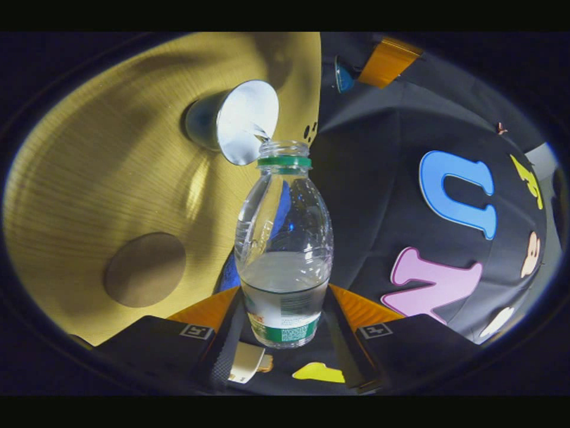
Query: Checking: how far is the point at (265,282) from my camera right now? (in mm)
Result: 104 mm
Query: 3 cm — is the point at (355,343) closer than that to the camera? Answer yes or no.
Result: no
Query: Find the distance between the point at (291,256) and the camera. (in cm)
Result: 10.3 cm
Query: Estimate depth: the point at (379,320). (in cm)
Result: 8.3 cm
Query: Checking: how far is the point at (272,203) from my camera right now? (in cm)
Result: 10.5 cm
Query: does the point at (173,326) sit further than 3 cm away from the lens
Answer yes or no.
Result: yes
